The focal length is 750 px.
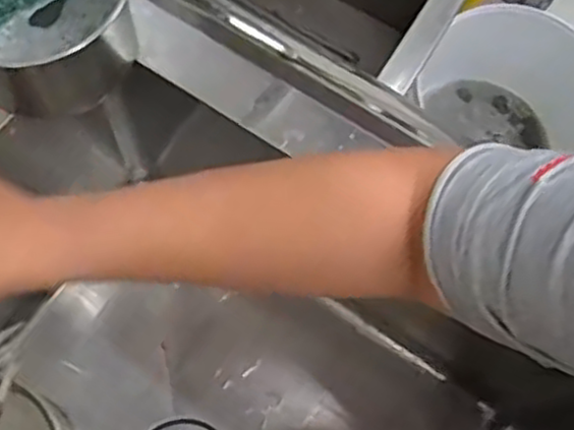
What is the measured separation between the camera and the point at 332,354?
84.8 cm

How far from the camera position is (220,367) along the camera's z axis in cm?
84.3

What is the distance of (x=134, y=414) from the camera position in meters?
0.843

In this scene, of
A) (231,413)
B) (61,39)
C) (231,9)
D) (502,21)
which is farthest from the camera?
(502,21)

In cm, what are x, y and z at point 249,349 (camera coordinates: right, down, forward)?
(-4.2, 14.9, 85.0)

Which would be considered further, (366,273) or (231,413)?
(231,413)

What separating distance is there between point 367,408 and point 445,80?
69.0 cm

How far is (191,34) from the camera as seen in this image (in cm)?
63.4

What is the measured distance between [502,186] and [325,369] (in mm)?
527

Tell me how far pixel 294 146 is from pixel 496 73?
0.790m

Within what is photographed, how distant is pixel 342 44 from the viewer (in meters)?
1.387

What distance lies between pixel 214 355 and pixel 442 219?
20.44 inches

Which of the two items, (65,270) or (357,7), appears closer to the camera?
(65,270)

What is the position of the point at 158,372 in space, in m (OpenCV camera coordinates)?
(-0.143, 0.174, 0.845)

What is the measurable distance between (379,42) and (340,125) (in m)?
0.785

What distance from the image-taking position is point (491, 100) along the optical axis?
52.80 inches

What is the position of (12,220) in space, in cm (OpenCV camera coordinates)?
(-15.1, 0.3, 41.2)

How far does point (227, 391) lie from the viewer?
0.835 meters

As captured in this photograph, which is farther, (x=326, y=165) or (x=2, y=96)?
(x=2, y=96)

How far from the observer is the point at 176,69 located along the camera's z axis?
628mm

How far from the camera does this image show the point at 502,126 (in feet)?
4.472

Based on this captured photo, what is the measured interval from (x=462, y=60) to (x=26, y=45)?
864 mm

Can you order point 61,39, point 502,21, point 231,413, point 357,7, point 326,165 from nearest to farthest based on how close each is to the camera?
1. point 326,165
2. point 61,39
3. point 231,413
4. point 502,21
5. point 357,7
